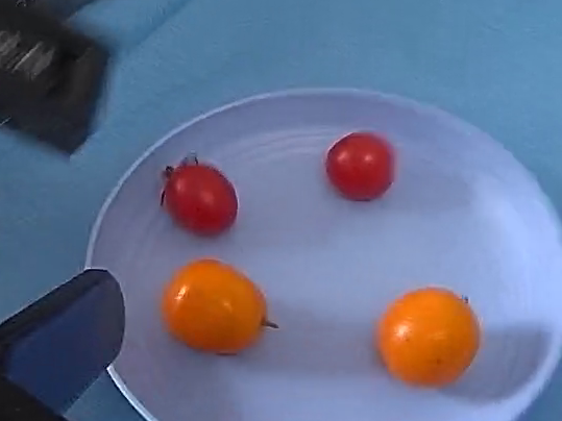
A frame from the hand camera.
What's the grasp width for the small orange fruit located at x=430, y=332?
approximately 1.5 in
